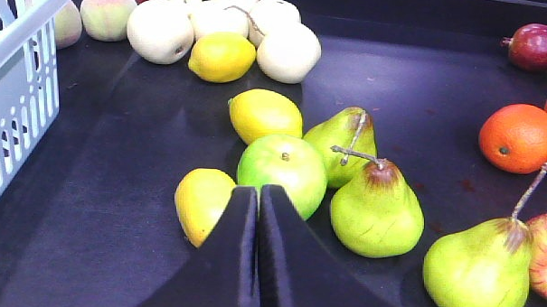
Am I to the right of the basket, meaning I should slide left? Yes or no?
=> yes
What forward advance puts the fingertips level with the basket? Measure in millimeters. Roughly is fine. Reply in plain English.
=> Projected onto the approach axis, the distance from the fingertips to the basket comes to 251mm.
